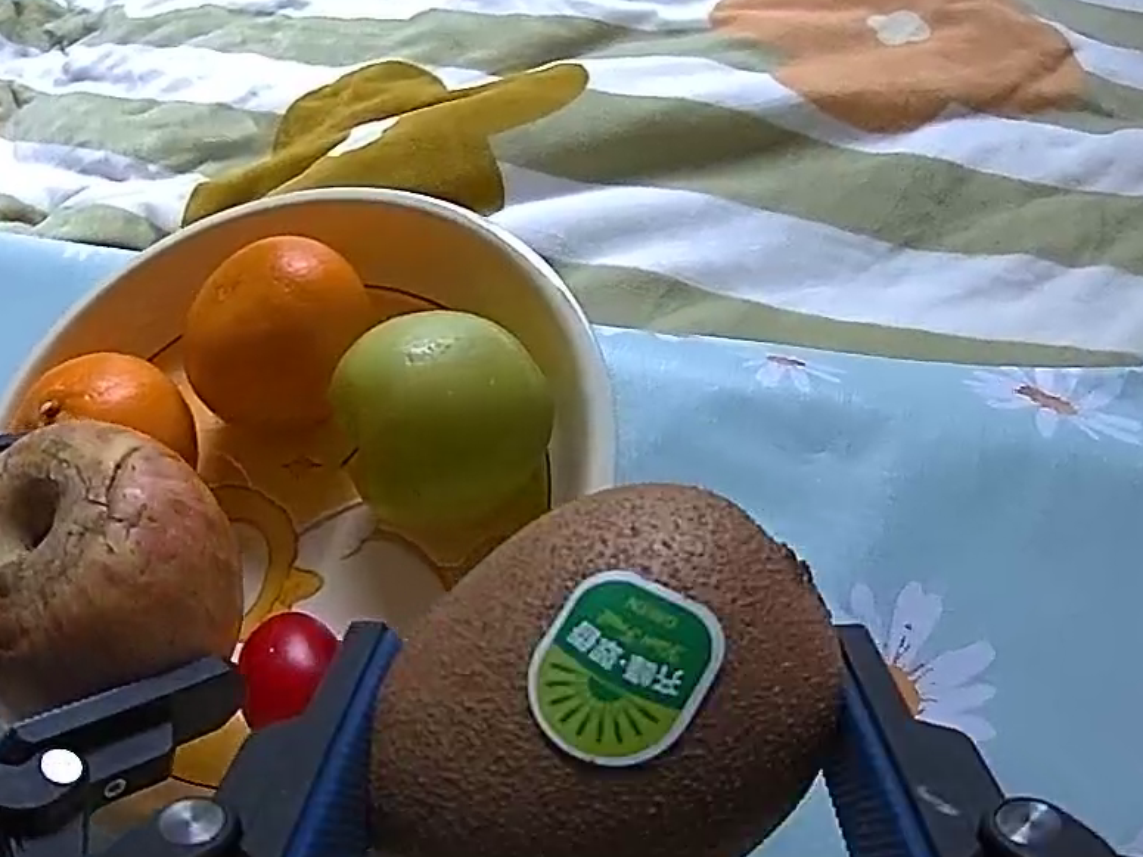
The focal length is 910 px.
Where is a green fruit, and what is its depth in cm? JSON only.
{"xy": [447, 413], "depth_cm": 20.7}
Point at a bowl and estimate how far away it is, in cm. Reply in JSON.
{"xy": [316, 553], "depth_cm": 24.0}
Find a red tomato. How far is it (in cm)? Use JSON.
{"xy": [291, 646], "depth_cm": 20.0}
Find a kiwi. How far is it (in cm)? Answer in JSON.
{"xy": [521, 845], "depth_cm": 8.9}
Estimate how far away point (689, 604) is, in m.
0.099
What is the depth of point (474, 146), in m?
0.572
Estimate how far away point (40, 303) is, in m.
0.320
